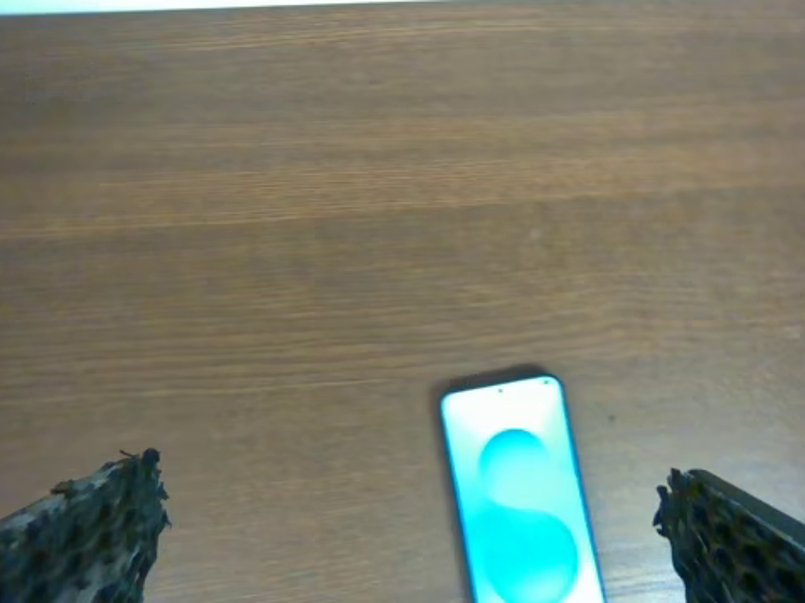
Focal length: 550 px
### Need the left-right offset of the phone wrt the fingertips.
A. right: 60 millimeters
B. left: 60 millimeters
A

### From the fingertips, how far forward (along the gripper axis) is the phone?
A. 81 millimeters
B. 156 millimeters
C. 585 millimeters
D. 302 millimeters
B

